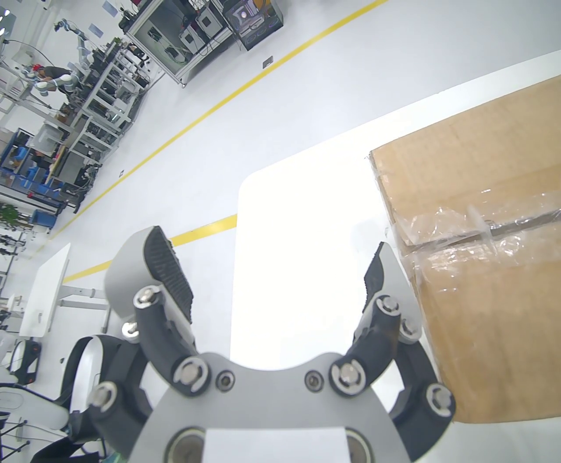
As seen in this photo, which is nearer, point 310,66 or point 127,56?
point 310,66

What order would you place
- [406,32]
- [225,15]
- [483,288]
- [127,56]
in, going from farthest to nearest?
1. [127,56]
2. [225,15]
3. [406,32]
4. [483,288]

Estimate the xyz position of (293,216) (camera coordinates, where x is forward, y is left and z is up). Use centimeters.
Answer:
(44.8, -4.3, 3.6)

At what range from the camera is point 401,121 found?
1.255ft

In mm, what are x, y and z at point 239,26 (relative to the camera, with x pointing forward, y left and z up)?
(2089, 368, 2196)

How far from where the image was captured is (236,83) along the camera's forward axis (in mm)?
2126

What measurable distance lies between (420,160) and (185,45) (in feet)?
11.916

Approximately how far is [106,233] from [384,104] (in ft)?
10.741

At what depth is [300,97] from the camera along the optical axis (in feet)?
5.001

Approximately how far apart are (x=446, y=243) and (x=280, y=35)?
2732 millimetres

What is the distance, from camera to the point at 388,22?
51.67 inches

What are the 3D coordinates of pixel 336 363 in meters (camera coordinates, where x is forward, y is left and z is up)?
(0.061, -0.019, -0.039)

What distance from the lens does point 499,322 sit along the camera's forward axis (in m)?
0.127

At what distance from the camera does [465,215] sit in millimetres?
153

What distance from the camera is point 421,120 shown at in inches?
14.24

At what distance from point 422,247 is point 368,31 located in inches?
77.57

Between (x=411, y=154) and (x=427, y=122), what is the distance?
246 millimetres

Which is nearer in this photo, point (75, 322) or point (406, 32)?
point (406, 32)

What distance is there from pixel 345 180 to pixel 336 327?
0.269 meters

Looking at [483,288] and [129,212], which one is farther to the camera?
[129,212]

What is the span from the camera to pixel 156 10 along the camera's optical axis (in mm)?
2271

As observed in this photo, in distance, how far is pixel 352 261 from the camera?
35.4 centimetres

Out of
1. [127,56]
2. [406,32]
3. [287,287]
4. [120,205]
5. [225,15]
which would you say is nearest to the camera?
[287,287]
